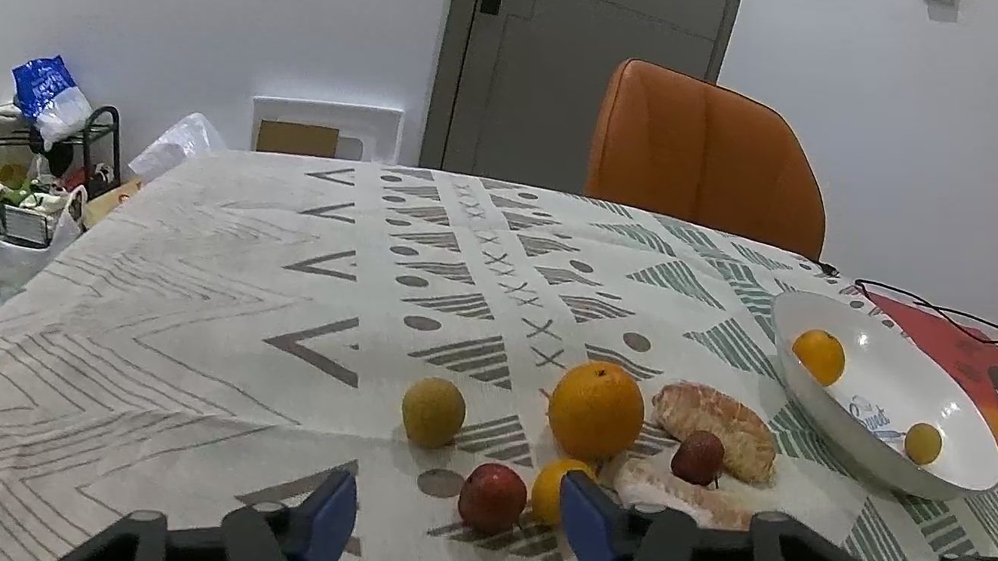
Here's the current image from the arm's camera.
Which side, left or right, should the arm veer to avoid clipping the yellow fruit at pixel (923, 443)? -> left
Suppose the photo fades out column by column, beginning on the left. Is the white plate at pixel (836, 412) gone before the middle of the picture? -> no
From the camera's angle, does the dark plum head right if it's pushed away from the yellow fruit at pixel (923, 443)? -> no
If the gripper is at the image centre, which way, left or right, must it move in the image to get away from the dark plum? -> left
